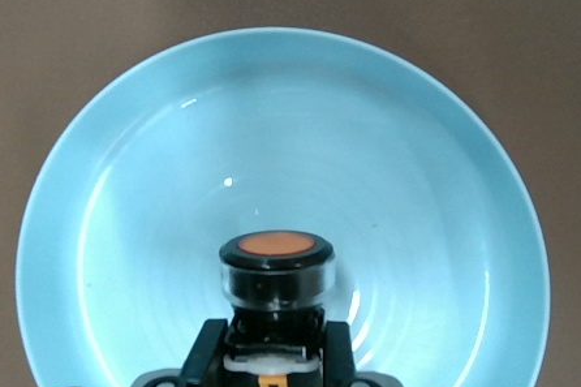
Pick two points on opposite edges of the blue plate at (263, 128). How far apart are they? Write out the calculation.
Actual span ≈ 17.5 cm
Edges: (28, 207), (539, 231)
Span in the image = sqrt((539 - 28)^2 + (231 - 207)^2) = 512 px
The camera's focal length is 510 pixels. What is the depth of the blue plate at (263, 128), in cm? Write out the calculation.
Distance from the camera = focal length * actual span / span in the image = 510 * 17.5 / 512 = 17.4 cm
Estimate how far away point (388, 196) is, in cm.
18.0
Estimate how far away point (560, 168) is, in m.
0.181
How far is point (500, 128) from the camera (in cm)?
18.1
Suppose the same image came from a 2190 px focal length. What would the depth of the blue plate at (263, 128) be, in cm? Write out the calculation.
Distance from the camera = focal length * actual span / span in the image = 2190 * 17.5 / 512 = 74.9 cm
